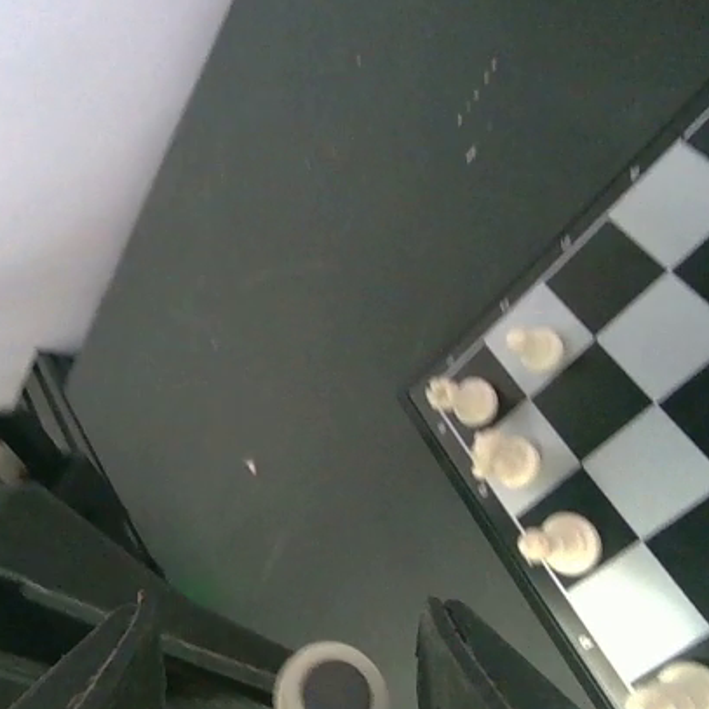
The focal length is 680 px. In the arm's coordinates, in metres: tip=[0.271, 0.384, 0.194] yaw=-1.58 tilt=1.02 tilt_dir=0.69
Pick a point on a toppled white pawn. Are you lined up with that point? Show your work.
Toppled white pawn: pixel (688, 701)
Going straight down, the gripper lands at: (324, 633)
Offset right in the image ≈ 0.001 m
Offset up in the image ≈ -0.026 m
Image right, in the arm's axes = (cos(yaw), sin(yaw)) = (cos(-1.58), sin(-1.58)) = (-0.009, -1.000)
Image up, in the arm's axes = (-sin(yaw), cos(yaw)) = (1.000, -0.009)
Move = offset right * image right + offset up * image up = 0.001 * (-0.009, -1.000) + (-0.026) * (1.000, -0.009) = (-0.026, -0.001) m
Target = tip + move = (0.271, 0.384) + (-0.026, -0.001) = (0.245, 0.383) m
Distance to move = sqrt((-0.026)^2 + (-0.001)^2) = 0.026 m
Lined up (within 0.02 m)? 0.026 >= 0.02, so no
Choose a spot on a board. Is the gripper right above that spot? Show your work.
Board: pixel (704, 258)
Going straight down, the gripper lands at: (324, 633)
Offset right in the image ≈ 0.020 m
Offset up in the image ≈ 0.106 m
Image right, in the arm's axes = (cos(yaw), sin(yaw)) = (cos(-1.58), sin(-1.58)) = (-0.009, -1.000)
Image up, in the arm's axes = (-sin(yaw), cos(yaw)) = (1.000, -0.009)
Move = offset right * image right + offset up * image up = 0.020 * (-0.009, -1.000) + 0.106 * (1.000, -0.009) = (0.106, -0.021) m
Target = tip + move = (0.271, 0.384) + (0.106, -0.021) = (0.377, 0.363) m
Distance to move = sqrt(0.106^2 + (-0.021)^2) = 0.108 m
Lined up (within 0.02 m)? 0.108 >= 0.02, so no
